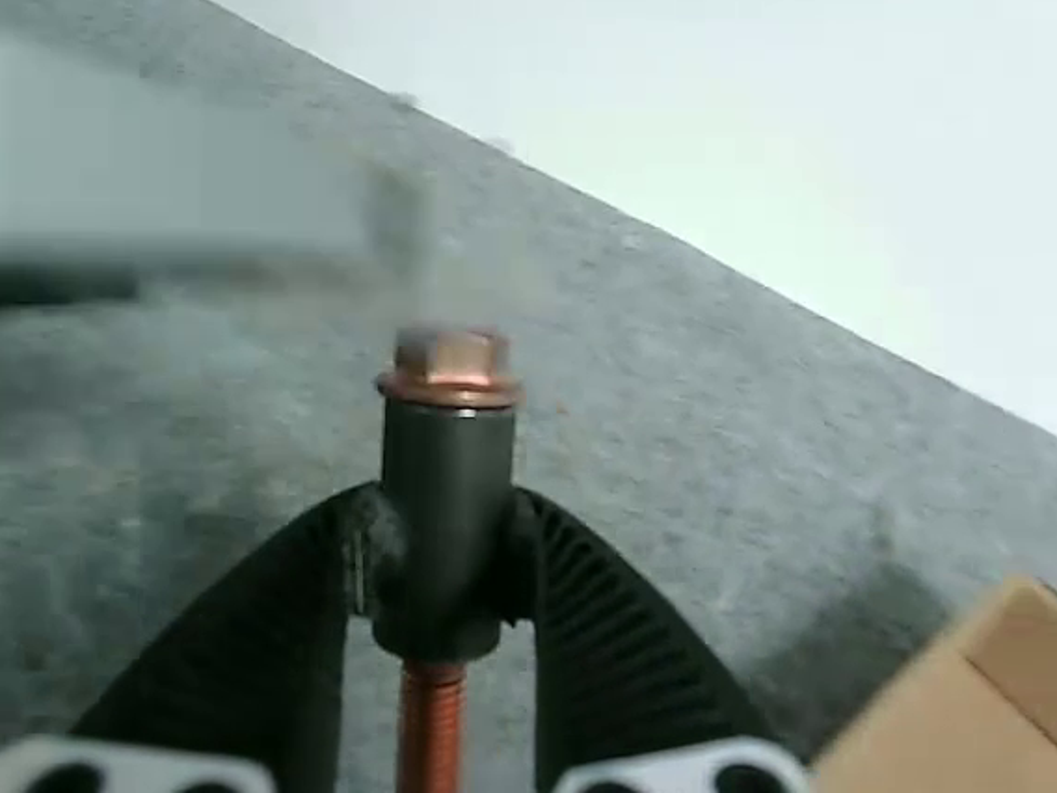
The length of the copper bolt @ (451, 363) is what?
1.7 cm.
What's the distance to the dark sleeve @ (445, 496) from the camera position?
11.3 cm.
